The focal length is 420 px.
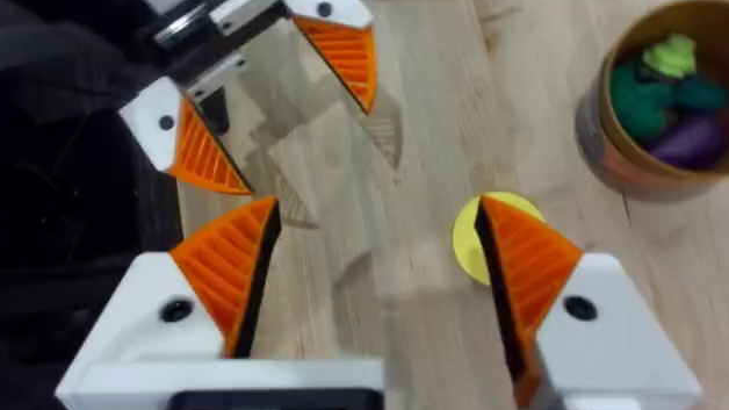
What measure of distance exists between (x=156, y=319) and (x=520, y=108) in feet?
1.340

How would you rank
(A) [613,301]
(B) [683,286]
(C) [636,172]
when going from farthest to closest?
(B) [683,286] > (C) [636,172] > (A) [613,301]

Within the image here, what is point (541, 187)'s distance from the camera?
1.387 ft

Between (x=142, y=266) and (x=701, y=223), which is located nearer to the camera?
(x=142, y=266)

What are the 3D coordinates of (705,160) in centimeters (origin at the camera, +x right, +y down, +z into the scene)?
(29.8, -3.9, 36.8)

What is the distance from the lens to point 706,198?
40.0 centimetres

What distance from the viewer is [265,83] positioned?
0.482 metres

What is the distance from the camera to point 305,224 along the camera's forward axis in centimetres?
45.5

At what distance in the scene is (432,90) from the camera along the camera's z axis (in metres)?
0.451

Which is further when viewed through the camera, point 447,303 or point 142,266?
point 447,303

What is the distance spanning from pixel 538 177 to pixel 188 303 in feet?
1.250

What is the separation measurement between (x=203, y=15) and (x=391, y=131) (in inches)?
8.91

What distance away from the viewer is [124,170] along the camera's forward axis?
140.7cm

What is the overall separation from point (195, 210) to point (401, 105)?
256 millimetres

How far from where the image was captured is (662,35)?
36.6 cm

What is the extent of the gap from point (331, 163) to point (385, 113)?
0.080 meters

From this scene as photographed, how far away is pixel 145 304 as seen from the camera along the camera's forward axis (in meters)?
0.119

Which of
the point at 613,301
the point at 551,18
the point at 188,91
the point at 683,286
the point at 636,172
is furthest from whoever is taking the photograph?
the point at 551,18

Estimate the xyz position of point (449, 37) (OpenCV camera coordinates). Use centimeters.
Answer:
(9.2, -18.1, 45.5)

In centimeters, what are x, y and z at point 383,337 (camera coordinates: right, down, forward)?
(1.9, 13.3, 42.8)

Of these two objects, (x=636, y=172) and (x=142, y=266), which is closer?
(x=142, y=266)

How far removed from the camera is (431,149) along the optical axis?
0.444 meters

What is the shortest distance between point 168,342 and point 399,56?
16.29 inches
